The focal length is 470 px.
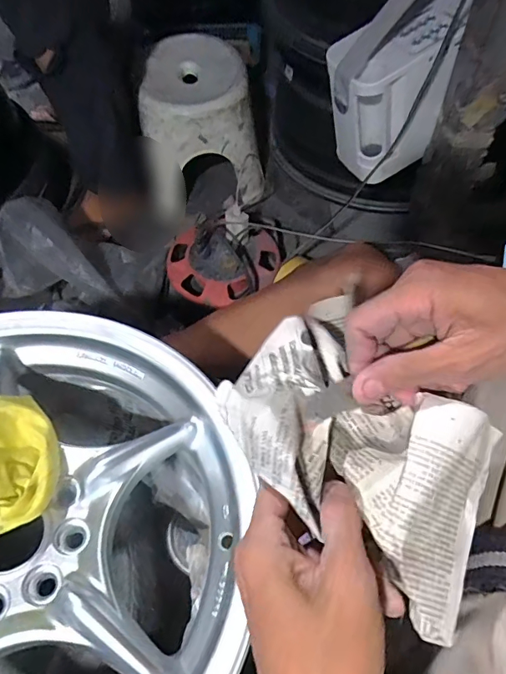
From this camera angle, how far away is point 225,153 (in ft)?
2.905

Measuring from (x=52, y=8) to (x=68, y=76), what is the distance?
0.086 meters

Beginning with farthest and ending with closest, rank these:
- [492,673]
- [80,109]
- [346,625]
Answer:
[80,109], [492,673], [346,625]

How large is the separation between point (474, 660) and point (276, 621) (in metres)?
0.188

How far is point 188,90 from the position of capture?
84.5cm

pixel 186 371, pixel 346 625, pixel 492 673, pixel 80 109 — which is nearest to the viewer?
pixel 346 625

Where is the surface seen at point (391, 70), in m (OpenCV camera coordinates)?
(0.151, -0.291, 0.508)

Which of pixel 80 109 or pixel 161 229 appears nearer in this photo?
pixel 80 109

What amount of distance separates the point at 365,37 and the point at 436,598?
0.528 metres

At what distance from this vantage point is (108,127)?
778 mm

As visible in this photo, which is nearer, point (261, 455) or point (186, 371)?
point (261, 455)

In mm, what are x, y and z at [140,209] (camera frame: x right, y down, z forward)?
(-221, -251, 917)

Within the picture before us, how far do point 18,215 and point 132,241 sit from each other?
10.82 inches

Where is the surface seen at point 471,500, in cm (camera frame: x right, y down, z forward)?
(13.6, 10.1, 28.9)

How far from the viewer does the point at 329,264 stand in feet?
1.762

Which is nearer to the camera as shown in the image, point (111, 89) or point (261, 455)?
point (261, 455)

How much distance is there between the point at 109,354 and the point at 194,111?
53.6cm

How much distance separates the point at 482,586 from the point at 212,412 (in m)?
0.250

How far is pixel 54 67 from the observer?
0.690m

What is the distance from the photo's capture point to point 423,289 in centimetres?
25.9

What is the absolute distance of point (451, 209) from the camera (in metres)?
0.690

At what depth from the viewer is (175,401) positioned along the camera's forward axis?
461 mm

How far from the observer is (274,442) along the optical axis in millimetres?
249
